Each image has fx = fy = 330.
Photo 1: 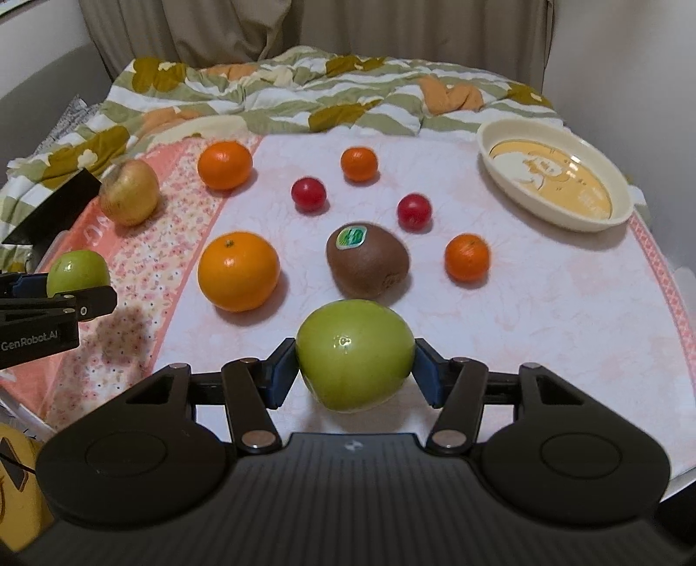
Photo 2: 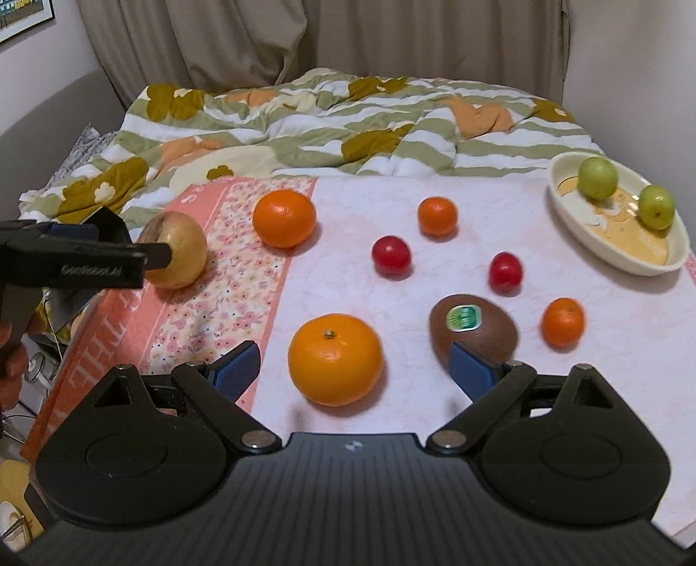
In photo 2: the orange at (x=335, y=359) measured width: 57 mm
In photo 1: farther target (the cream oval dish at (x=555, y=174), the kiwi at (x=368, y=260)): the cream oval dish
